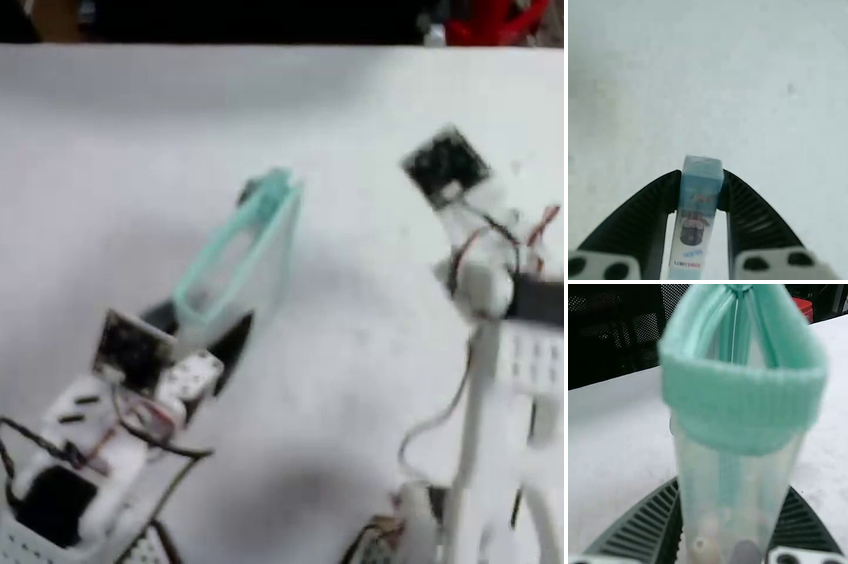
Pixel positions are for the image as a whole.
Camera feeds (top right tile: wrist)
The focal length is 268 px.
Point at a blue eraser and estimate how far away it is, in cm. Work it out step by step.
Position in the image: (700, 191)
Edges: (676, 216), (713, 222)
Span in pixels = sqrt((713 - 676)**2 + (222 - 216)**2) = 37 px
Actual span ~ 1.8 cm
Distance = focal length * actual span / span in pixels = 268 * 1.8 / 37 = 13.0 cm
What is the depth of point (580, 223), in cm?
23.1
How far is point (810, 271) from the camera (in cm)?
7.4
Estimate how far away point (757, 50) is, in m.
0.309
